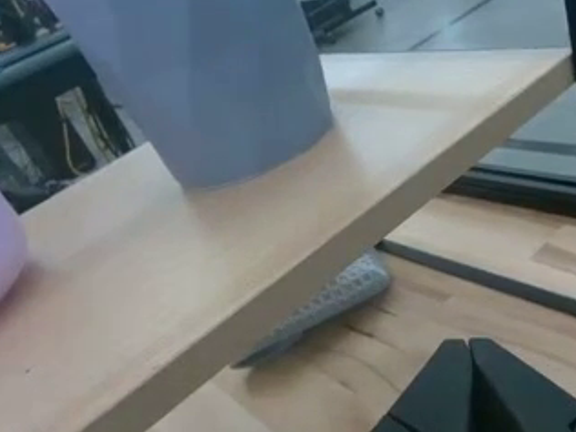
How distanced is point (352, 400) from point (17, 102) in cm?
104.0

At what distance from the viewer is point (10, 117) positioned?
1169 mm

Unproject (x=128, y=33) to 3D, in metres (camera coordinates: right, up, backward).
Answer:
(-0.050, 0.059, -0.210)

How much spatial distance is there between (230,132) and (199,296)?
2.97 inches

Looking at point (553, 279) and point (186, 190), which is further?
point (553, 279)

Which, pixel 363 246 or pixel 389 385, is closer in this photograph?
pixel 363 246

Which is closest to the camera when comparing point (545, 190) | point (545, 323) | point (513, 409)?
point (513, 409)

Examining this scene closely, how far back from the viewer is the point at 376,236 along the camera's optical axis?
0.593 feet

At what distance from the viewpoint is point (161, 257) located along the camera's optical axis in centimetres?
20.7

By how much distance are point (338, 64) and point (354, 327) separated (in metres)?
0.159

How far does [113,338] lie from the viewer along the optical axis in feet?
0.569

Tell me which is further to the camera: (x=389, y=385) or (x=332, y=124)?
(x=389, y=385)

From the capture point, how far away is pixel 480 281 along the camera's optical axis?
357mm

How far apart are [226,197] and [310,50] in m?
0.067

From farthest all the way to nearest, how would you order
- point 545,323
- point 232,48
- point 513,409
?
1. point 545,323
2. point 232,48
3. point 513,409

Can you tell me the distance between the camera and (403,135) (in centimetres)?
21.4

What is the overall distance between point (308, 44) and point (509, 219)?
9.05 inches

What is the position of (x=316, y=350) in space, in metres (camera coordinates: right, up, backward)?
(0.019, -0.085, -0.369)

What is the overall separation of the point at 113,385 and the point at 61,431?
15 millimetres

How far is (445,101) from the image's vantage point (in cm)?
22.6

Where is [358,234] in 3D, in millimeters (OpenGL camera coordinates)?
(22, -6, -177)

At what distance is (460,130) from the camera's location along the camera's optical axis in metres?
0.200

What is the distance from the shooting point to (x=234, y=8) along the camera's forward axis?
0.684 feet
